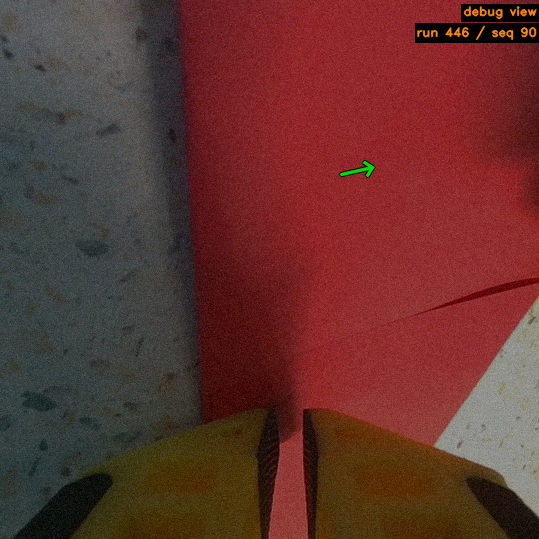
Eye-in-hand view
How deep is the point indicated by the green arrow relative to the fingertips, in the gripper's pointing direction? Approx. 19 mm.
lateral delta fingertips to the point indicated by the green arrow Right 16 mm.
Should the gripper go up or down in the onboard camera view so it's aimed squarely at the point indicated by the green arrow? Up.
